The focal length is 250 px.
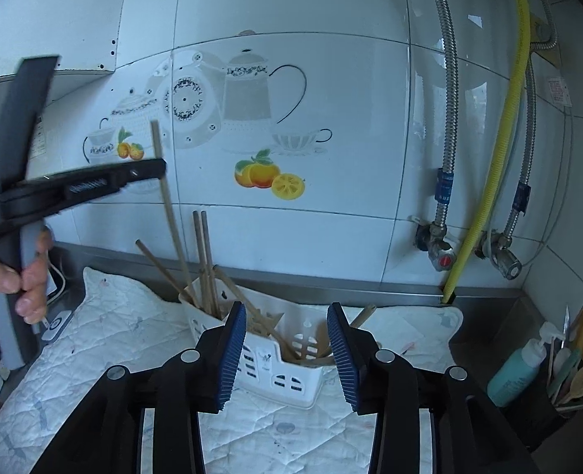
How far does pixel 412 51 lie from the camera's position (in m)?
0.236

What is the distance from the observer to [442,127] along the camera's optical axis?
274mm

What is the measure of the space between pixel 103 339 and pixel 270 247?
37.1 centimetres

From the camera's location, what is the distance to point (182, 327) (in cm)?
42.1

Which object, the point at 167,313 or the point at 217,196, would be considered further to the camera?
the point at 167,313

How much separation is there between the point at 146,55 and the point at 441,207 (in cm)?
48.3

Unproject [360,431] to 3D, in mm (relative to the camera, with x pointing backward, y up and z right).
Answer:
(-256, -258, 95)

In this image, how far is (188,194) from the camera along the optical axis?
0.368m

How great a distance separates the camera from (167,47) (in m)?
0.266

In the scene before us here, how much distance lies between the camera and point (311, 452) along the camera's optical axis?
0.760ft

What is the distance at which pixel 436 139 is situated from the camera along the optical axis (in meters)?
0.283

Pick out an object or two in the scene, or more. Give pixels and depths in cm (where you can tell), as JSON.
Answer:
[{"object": "yellow hose", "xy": [504, 129]}, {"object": "white quilted cloth", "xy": [120, 361]}, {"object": "teal bottle", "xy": [517, 369]}, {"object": "basket", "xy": [281, 377], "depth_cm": 27.3}]

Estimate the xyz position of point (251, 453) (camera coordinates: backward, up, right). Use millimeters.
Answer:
(-226, -268, -47)

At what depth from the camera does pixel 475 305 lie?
0.349m

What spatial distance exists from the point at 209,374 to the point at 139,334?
16.85 inches

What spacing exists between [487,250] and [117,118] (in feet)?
2.096

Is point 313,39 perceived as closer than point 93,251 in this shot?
Yes
